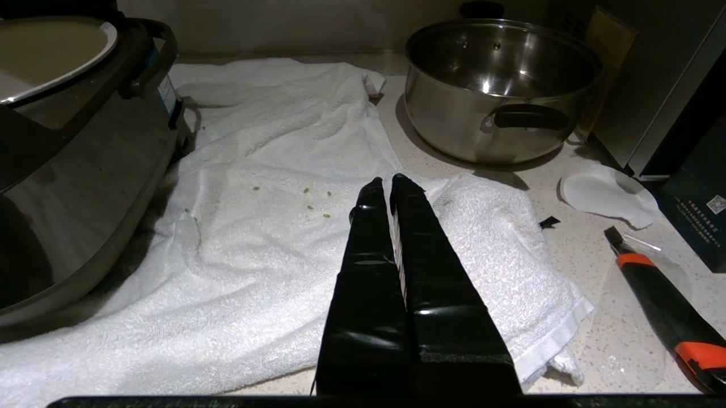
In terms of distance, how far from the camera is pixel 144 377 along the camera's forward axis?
293 mm

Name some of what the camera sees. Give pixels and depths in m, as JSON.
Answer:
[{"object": "orange-and-black knife", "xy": [663, 300], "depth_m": 0.334}, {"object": "white disc", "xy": [609, 195], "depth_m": 0.449}, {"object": "white towel", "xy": [272, 243], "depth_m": 0.383}]

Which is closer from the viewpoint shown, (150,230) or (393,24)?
(150,230)

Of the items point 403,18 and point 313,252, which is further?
point 403,18

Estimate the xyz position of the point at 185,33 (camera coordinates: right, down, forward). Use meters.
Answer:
(-0.318, -0.315, 0.645)

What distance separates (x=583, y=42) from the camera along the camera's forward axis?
49.1cm

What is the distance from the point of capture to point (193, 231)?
38.6 cm

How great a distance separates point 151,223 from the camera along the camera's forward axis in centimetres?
39.9

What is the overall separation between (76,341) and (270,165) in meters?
0.27

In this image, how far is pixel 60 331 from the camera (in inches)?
12.33

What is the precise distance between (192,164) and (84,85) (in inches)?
6.34

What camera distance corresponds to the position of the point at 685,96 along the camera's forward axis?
36.7cm

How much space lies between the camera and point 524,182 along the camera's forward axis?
46.7cm

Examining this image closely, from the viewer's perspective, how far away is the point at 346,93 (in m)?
0.57

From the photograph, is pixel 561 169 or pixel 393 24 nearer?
pixel 561 169

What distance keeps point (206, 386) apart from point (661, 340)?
39.2cm

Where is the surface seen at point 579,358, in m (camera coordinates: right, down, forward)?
(0.185, 0.128, 0.313)

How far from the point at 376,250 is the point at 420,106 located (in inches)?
16.43
